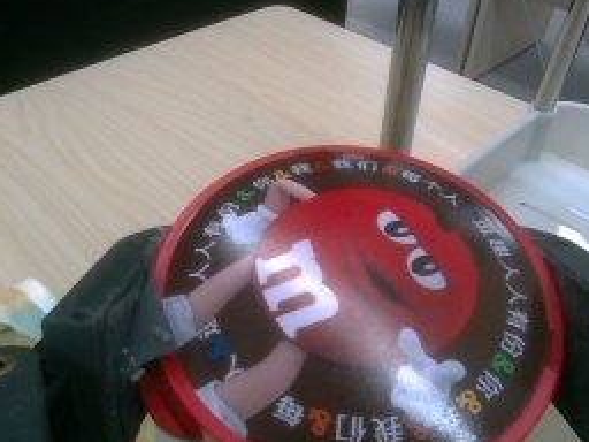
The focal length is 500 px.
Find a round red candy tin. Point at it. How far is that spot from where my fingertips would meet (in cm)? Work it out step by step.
Where the fingertips would meet: at (333, 252), depth ≈ 11.2 cm
Round red candy tin: at (357, 378), depth ≈ 7.0 cm
Ahead = object depth − fingertip depth = 7.0 − 11.2 = -4.2 cm
Right of the fingertips ≈ 0.0 cm
Down from the fingertips ≈ 1.5 cm
Straight-line distance = √(ahead² + right² + down²) = √((-4.2)² + 0.0² + 1.5²) = 4.5 cm
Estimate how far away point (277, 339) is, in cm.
7.4
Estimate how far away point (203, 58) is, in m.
0.520
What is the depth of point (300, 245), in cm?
8.4
